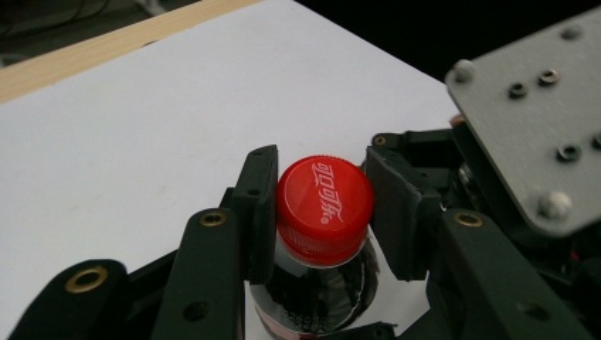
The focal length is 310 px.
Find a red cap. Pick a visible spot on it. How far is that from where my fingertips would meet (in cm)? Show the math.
Where the fingertips would meet: pixel (326, 190), depth ≈ 11.4 cm
Red cap: pixel (325, 199), depth ≈ 9.5 cm
Ahead = object depth − fingertip depth = 9.5 − 11.4 = -1.9 cm
Right of the fingertips ≈ -0.2 cm
Down from the fingertips ≈ 0.1 cm
Distance = √(ahead² + right² + down²) = √((-1.9)² + (-0.2)² + 0.1²) = 1.9 cm
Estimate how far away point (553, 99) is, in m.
0.093
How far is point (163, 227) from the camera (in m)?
0.276
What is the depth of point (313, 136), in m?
0.359
